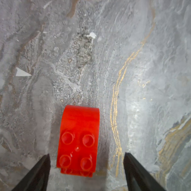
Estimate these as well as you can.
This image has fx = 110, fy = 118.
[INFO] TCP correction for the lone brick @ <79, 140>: Left by 1 cm; up by 2 cm
